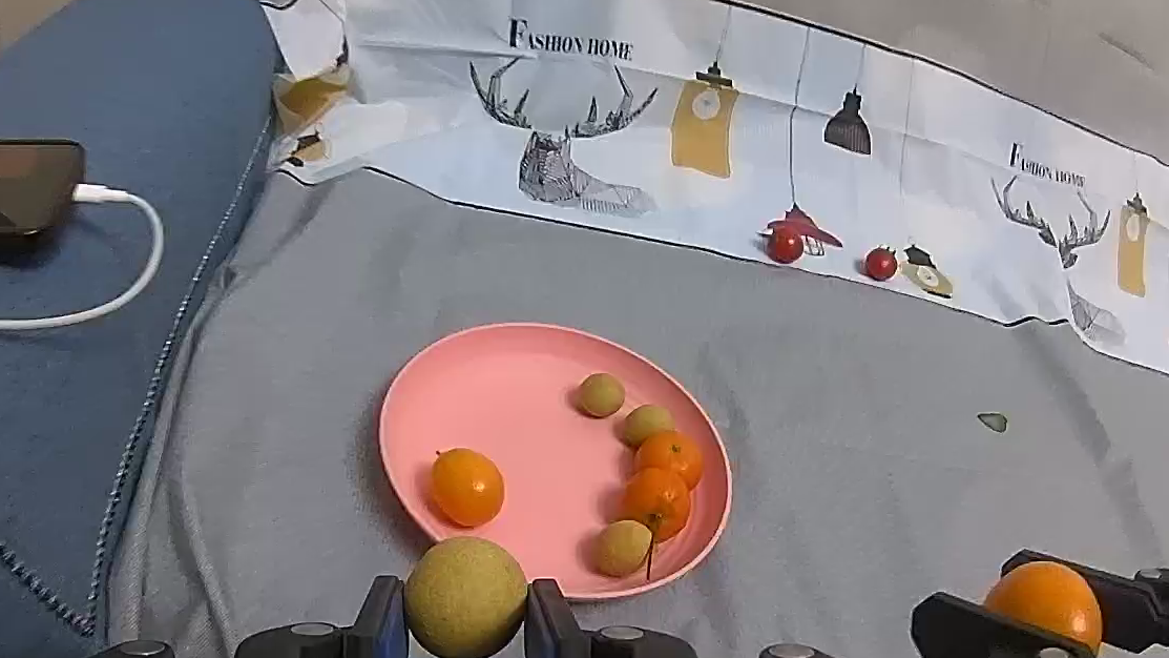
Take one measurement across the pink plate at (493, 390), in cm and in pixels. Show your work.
True size ~ 20.1 cm
Opposite edges: (391, 384), (723, 526)
Apparent size = sqrt((723 - 391)**2 + (526 - 384)**2) = 361 px
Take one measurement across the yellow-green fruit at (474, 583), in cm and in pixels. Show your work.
True size ~ 2.4 cm
Opposite edges: (428, 649), (501, 548)
Apparent size = sqrt((501 - 428)**2 + (649 - 548)**2) = 125 px
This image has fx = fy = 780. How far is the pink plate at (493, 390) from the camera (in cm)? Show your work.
Depth = focal length * true size / apparent size = 780 * 20.1 / 361 = 43.4 cm
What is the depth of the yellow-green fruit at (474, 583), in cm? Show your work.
Depth = focal length * true size / apparent size = 780 * 2.4 / 125 = 15.0 cm
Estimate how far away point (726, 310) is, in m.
0.58
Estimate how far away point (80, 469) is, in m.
0.30
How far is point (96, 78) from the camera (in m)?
0.40
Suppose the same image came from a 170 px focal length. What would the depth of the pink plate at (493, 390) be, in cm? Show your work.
Depth = focal length * true size / apparent size = 170 * 20.1 / 361 = 9.5 cm
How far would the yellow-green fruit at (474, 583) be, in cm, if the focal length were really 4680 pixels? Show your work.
Depth = focal length * true size / apparent size = 4680 * 2.4 / 125 = 89.9 cm
